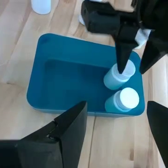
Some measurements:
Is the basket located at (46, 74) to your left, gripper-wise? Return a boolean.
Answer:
true
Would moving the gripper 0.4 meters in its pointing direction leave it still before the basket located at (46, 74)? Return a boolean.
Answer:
false
